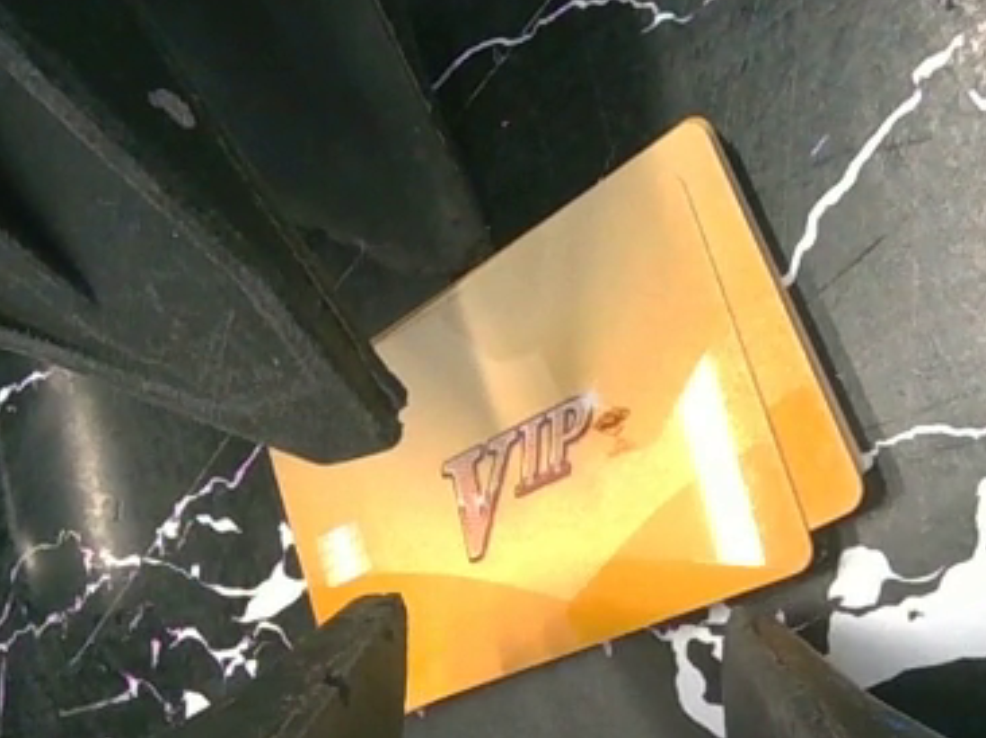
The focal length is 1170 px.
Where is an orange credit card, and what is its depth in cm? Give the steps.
Position in the image: (569, 507)
Opposite edges: (471, 272), (625, 631)
Size in pixels = sqrt((625 - 471)^2 + (631 - 272)^2) = 391 px
Physical size ≈ 5.6 cm
Depth = focal length * physical size / size in pixels = 1170 * 5.6 / 391 = 16.8 cm
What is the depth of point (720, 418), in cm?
14.9
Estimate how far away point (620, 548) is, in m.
0.157
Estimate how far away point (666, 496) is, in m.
0.153
